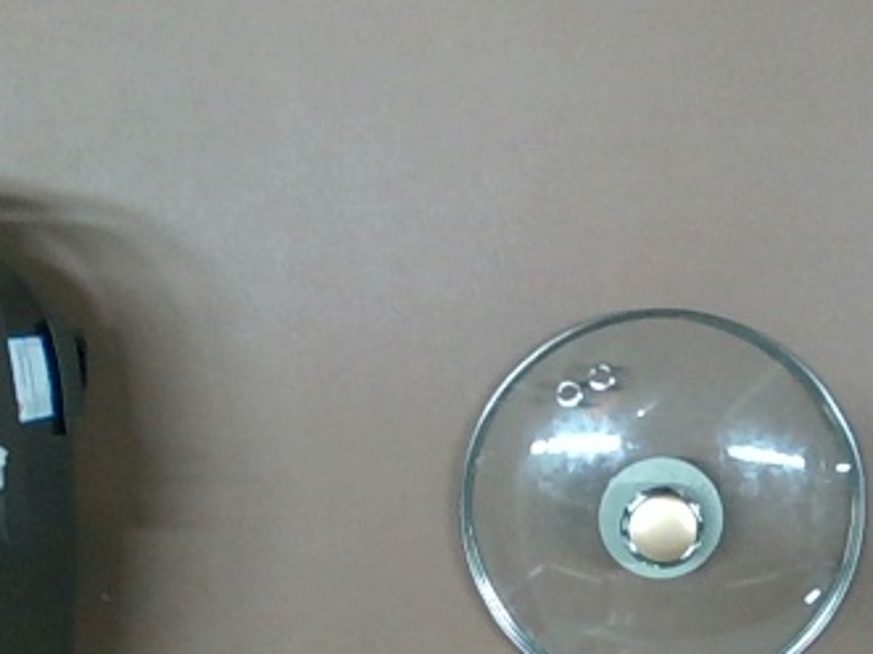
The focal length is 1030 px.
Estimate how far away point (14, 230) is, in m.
0.628
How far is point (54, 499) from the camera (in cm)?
57.0
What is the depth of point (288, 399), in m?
0.629
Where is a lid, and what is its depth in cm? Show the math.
Position in the image: (665, 491)
Edge pixels: (462, 505), (863, 505)
Apparent size = 863 − 462 = 401 px
Real size ≈ 24.2 cm
Distance from the camera = focal length × real size ÷ apparent size = 1030 × 24.2 ÷ 401 = 62.2 cm
